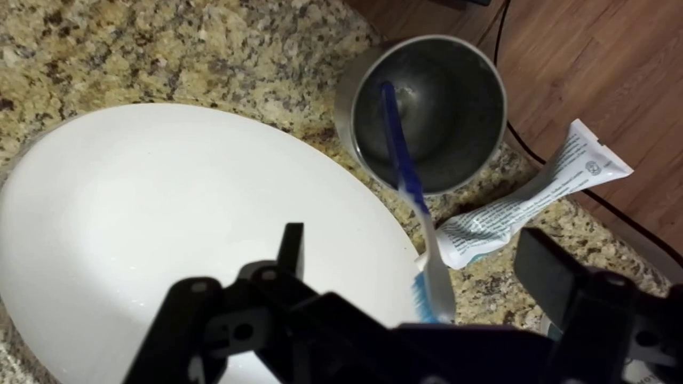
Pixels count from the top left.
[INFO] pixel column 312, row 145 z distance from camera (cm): 31.3
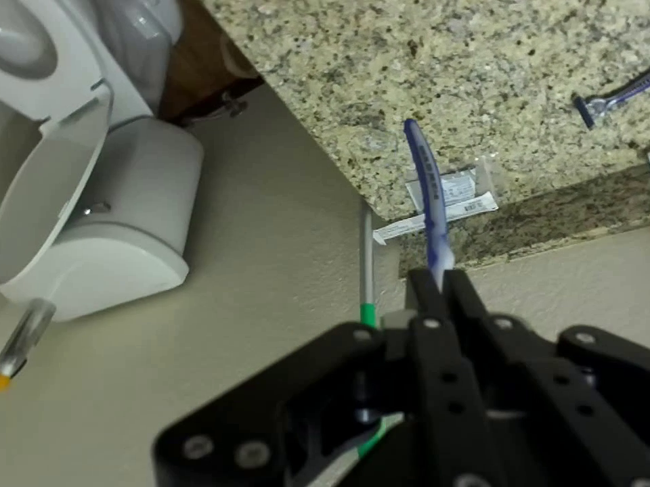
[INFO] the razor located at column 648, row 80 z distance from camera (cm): 47.7
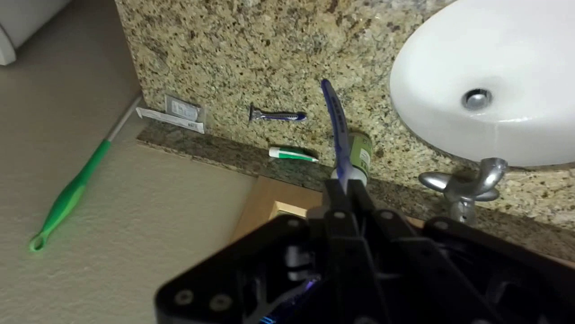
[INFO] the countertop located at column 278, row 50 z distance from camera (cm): 61.4
